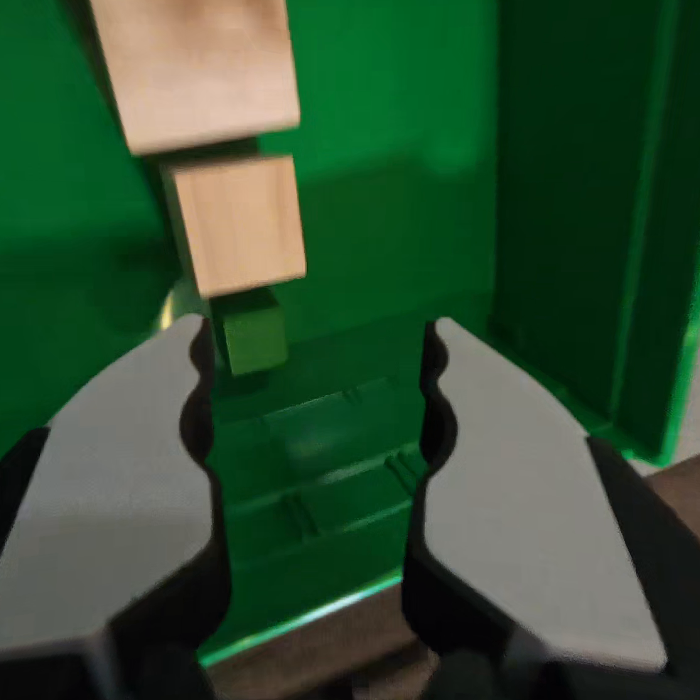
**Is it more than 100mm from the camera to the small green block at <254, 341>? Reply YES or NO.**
YES

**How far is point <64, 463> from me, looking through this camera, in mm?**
83mm

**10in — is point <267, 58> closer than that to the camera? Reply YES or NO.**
YES

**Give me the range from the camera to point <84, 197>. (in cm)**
20.3cm

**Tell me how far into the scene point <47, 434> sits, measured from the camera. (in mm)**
89mm

